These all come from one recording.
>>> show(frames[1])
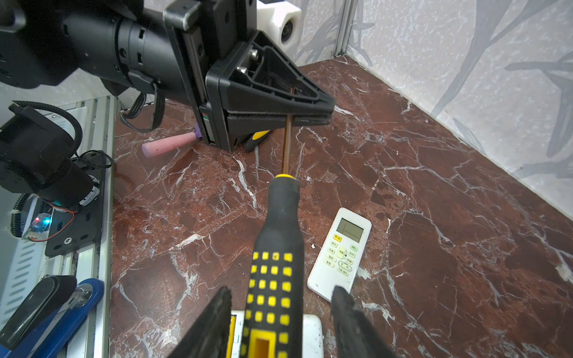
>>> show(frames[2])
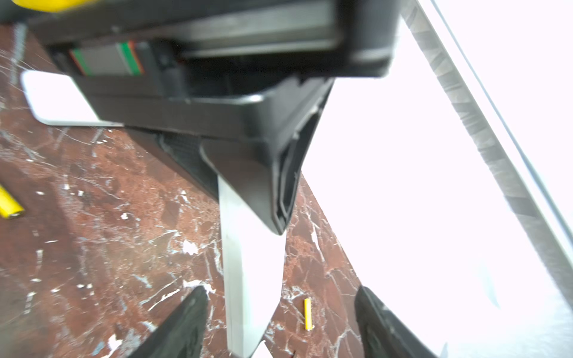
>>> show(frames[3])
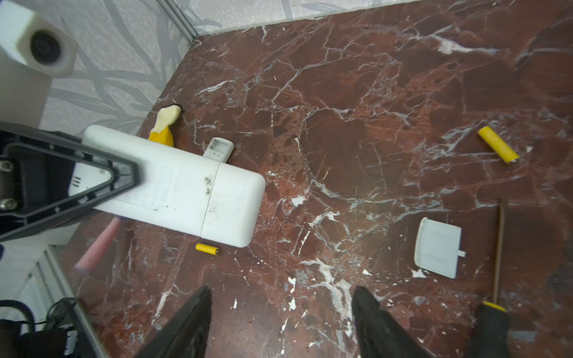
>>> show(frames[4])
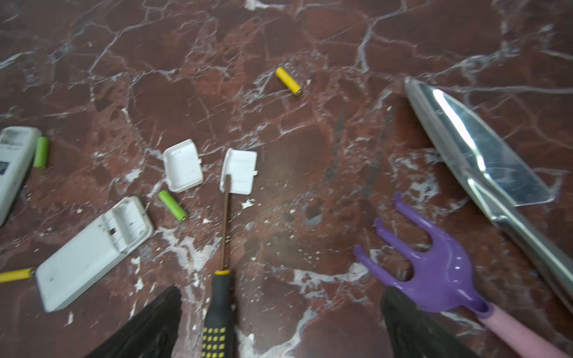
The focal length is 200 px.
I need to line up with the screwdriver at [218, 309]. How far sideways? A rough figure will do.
left by 5cm
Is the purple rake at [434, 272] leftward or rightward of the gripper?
right
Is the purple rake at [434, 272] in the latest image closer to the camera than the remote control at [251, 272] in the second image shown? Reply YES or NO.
NO
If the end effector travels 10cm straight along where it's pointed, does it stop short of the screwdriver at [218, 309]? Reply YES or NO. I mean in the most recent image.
NO
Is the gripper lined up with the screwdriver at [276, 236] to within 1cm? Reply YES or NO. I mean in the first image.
NO
